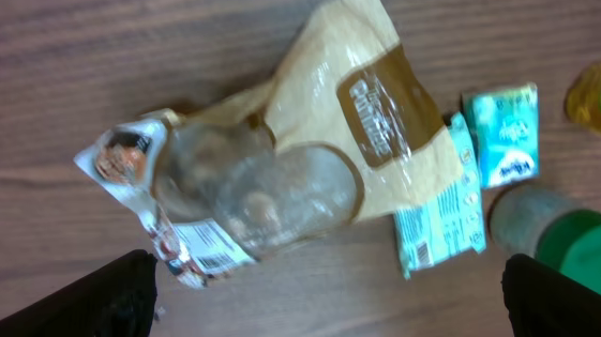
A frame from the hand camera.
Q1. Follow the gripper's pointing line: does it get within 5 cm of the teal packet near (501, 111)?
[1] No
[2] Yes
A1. [1]

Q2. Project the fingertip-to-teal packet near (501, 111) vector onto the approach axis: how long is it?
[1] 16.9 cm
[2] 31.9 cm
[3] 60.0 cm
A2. [1]

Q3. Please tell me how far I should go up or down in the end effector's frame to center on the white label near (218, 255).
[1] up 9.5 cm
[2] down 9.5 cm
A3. [2]

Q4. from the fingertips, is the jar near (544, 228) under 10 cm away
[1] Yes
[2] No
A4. [2]

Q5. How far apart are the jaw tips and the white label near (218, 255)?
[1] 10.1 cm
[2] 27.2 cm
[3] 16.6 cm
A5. [3]

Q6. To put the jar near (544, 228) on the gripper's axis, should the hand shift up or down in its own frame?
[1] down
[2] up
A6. [1]

